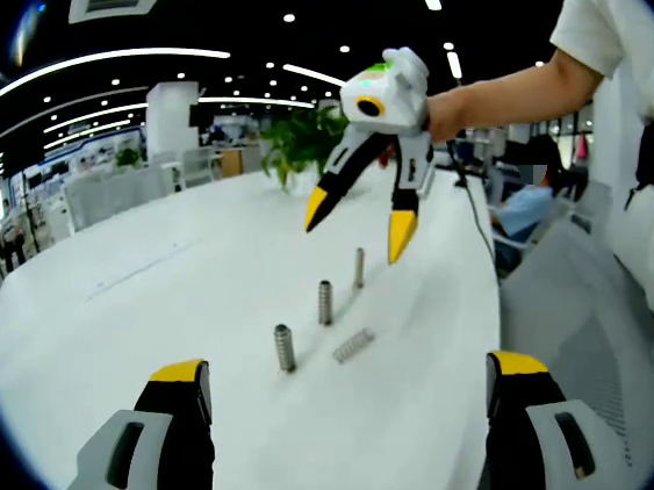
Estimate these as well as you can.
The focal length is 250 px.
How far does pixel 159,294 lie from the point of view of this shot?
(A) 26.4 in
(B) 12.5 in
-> (B)
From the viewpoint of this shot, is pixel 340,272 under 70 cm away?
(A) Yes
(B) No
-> (A)
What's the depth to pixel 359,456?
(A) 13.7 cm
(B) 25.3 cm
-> (A)
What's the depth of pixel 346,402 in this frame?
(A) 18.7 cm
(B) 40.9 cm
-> (A)
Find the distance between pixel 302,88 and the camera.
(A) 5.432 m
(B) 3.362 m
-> (A)
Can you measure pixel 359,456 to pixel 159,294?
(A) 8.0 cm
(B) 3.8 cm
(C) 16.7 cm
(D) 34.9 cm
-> (D)
